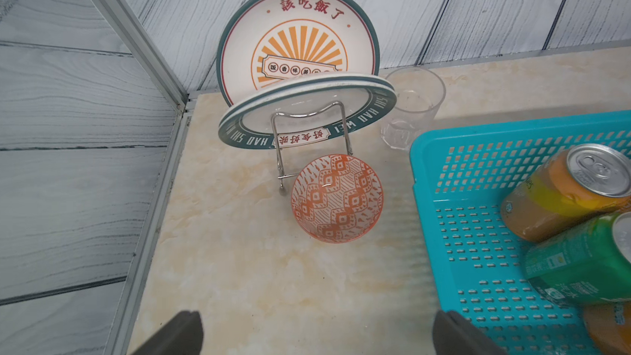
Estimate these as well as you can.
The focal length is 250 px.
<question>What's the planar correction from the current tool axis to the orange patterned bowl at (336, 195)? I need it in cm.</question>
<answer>Right: 4 cm, then down: 10 cm</answer>
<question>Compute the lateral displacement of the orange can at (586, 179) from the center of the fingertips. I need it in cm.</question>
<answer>Right: 25 cm</answer>
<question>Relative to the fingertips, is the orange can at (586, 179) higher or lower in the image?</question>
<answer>Higher</answer>
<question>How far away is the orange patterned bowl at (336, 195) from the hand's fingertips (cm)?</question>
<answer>27 cm</answer>
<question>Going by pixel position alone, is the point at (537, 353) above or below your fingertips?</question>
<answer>Below</answer>
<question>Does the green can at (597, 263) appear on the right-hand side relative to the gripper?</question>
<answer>Yes</answer>
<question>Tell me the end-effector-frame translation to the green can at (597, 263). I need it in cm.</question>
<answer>Right: 24 cm, then down: 7 cm, then forward: 10 cm</answer>
